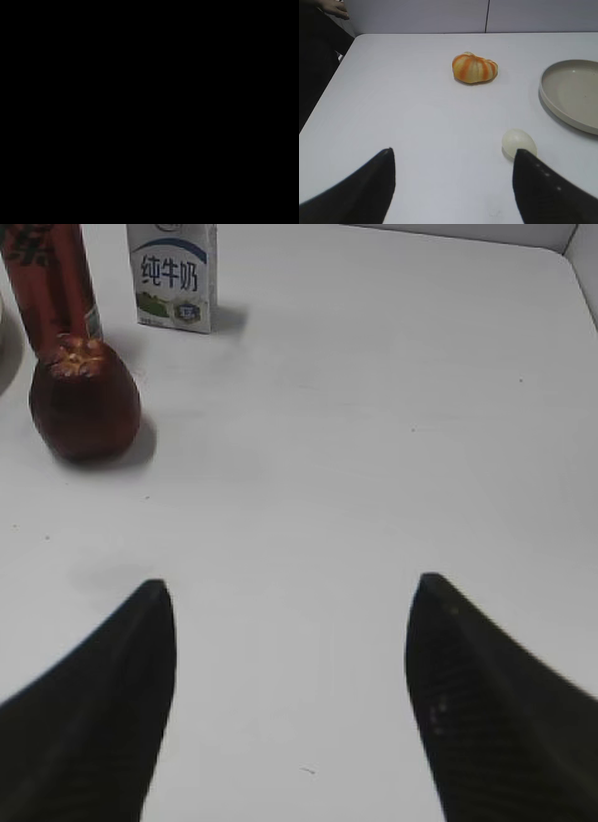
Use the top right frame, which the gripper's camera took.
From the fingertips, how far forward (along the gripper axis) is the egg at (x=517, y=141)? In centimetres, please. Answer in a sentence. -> Moving straight along its axis, the tool tip reaches the level of the egg at (x=517, y=141) after 22.3 centimetres.
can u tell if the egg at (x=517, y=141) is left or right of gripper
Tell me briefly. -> The egg at (x=517, y=141) lies to the gripper's right.
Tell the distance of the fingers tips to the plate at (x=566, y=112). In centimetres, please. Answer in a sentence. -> From the end effector fingertips to the plate at (x=566, y=112) it is 40.5 centimetres.
